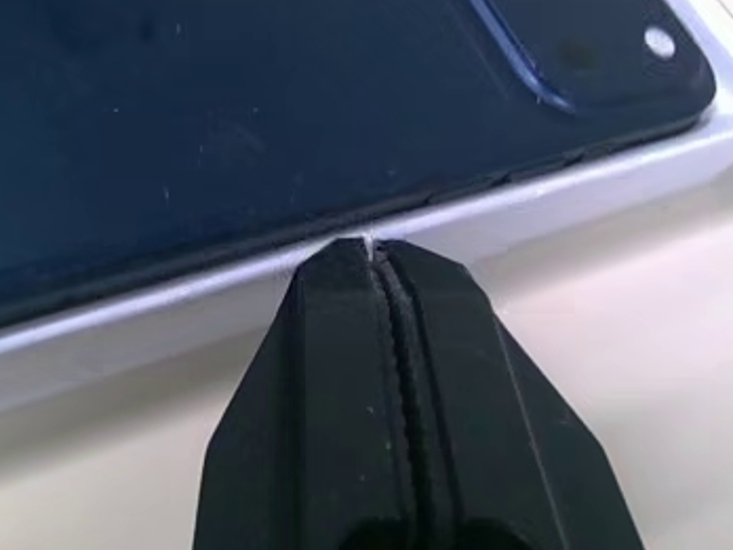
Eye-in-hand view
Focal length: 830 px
Of the surface at [146, 87] and the surface at [557, 205], the shallower in depth is the surface at [146, 87].
The estimated depth of the surface at [523, 279] from the camera is 14.3 cm.
The distance from the camera to the surface at [668, 211] is 16.9 cm.
Looking at the surface at [660, 211] and the surface at [180, 325], the one further back is the surface at [660, 211].
The image puts the surface at [289, 91] at a depth of 11.6 cm.
